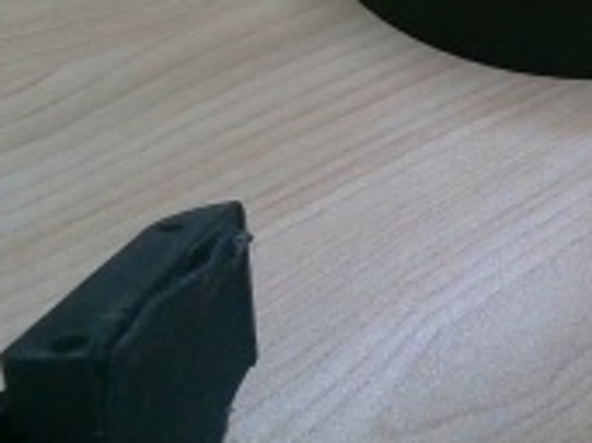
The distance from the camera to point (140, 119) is 19.9 cm.
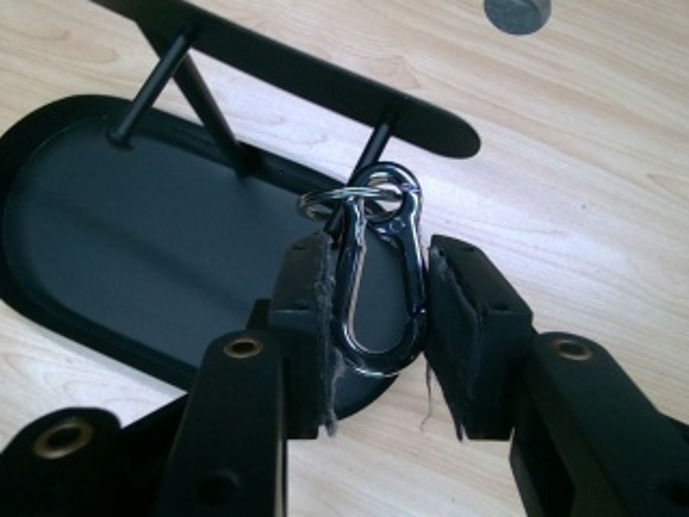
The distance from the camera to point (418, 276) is 10.3 cm.
